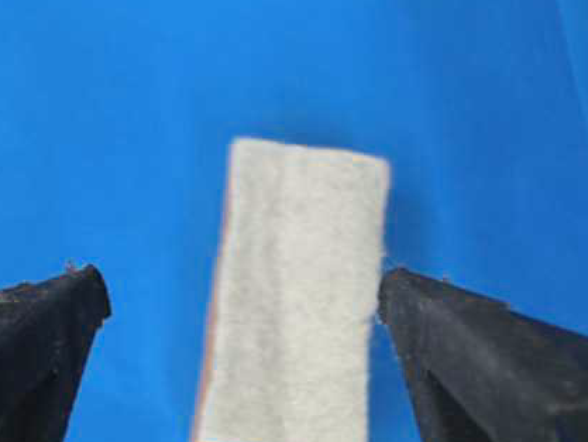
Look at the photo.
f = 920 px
Pixel <102, 222>: more than 7 inches from the lens or not?
Answer: yes
In terms of distance to the camera, which is greater: pixel <341, 403> or pixel <100, 13>?
Answer: pixel <100, 13>
What distance is pixel <85, 57> from the camera at?
Answer: about 14.2 inches
How far does pixel <515, 246> sit from pixel <161, 418>?
Answer: about 5.9 inches
I want to know how far pixel <258, 206> is from pixel <102, 222>.
Answer: about 2.5 inches
